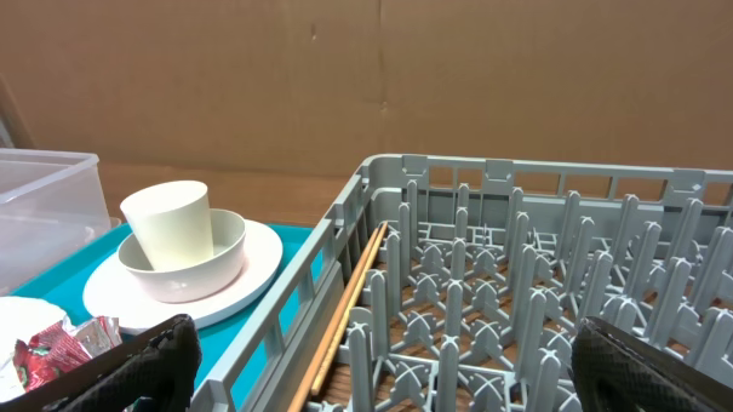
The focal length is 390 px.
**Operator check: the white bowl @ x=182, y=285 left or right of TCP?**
left

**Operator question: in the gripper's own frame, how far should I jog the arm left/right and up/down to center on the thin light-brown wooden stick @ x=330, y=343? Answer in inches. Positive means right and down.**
(-1.7, 6.2)

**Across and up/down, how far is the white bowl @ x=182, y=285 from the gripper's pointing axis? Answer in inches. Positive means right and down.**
(-7.3, 6.0)

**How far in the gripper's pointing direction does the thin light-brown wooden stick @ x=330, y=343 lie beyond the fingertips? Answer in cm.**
15.2

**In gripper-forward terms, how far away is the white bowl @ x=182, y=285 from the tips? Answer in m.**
0.215

